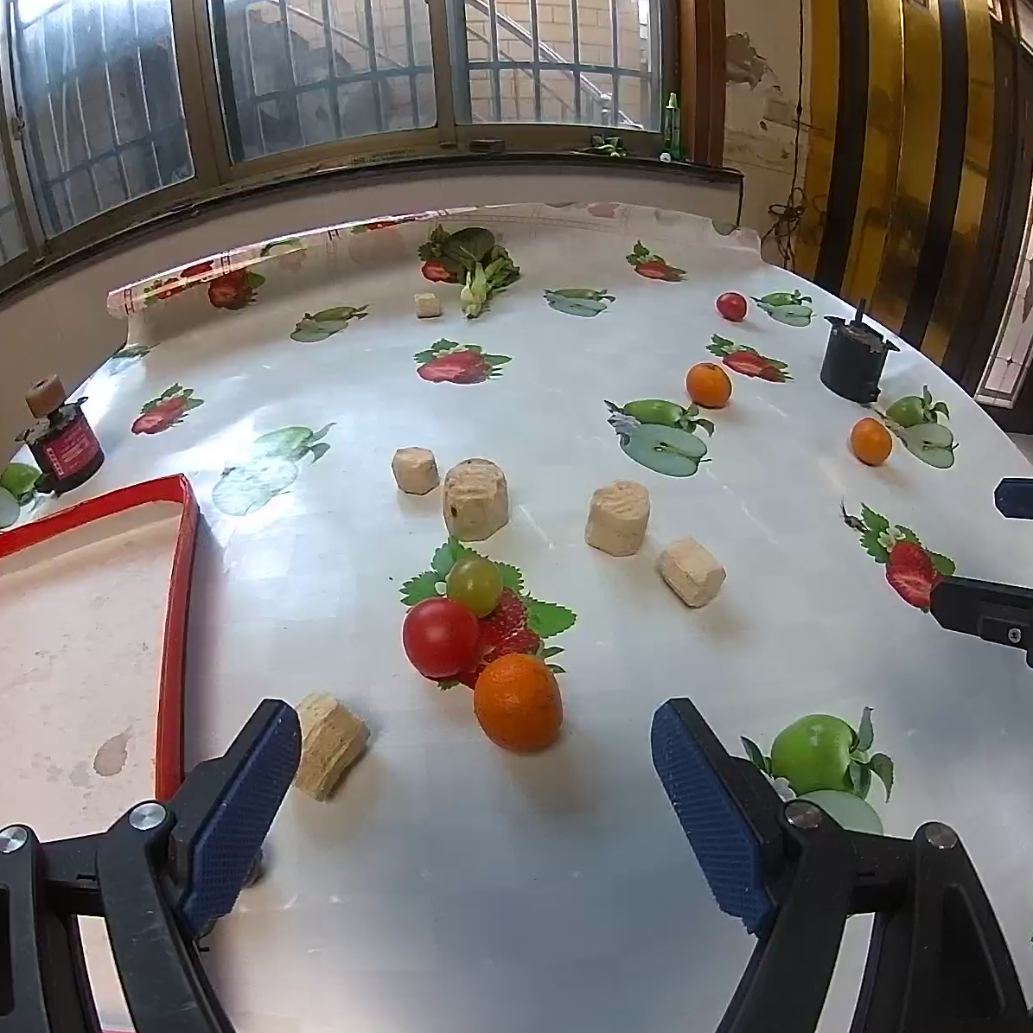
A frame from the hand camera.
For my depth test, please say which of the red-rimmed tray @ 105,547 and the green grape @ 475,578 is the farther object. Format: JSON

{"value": "red-rimmed tray"}

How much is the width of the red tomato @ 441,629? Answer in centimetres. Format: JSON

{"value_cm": 3.0}

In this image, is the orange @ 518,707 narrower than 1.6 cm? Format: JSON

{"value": false}

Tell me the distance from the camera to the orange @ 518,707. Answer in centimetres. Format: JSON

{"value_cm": 17.9}

